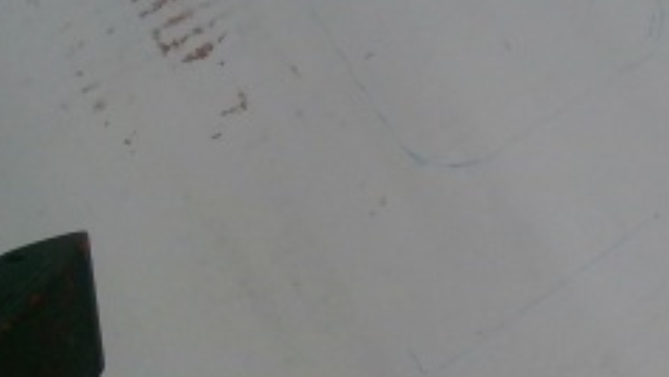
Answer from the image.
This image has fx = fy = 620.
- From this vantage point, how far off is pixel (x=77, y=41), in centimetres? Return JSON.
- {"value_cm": 30}
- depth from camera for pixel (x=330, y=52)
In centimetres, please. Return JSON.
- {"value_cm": 32}
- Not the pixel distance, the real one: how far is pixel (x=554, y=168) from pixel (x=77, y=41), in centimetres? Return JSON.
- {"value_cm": 25}
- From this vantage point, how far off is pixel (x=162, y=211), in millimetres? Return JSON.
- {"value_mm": 286}
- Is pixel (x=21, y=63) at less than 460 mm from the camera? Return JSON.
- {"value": true}
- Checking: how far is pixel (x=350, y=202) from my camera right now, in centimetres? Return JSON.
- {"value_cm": 30}
